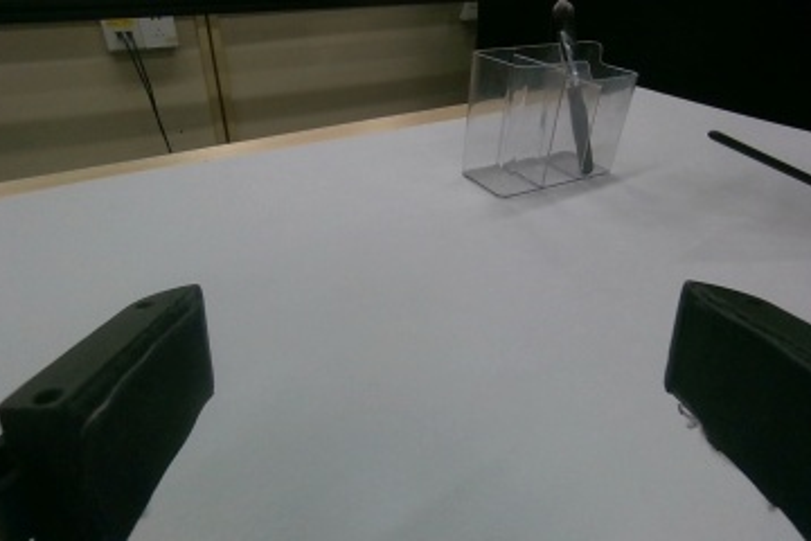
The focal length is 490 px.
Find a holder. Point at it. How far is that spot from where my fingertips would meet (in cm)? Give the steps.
Where the fingertips would meet: at (432, 303), depth ≈ 11.4 cm
Holder: at (546, 116), depth ≈ 36.2 cm
Forward = object depth - fingertip depth = 36.2 - 11.4 = 24.8 cm
Right of the fingertips ≈ 10.6 cm
Down from the fingertips ≈ -12.3 cm
Total distance = √(forward² + right² + down²) = √(24.8² + 10.6² + (-12.3)²) = 29.6 cm
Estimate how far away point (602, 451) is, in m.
0.20
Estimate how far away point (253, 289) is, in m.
0.28
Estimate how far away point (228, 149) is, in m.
0.53
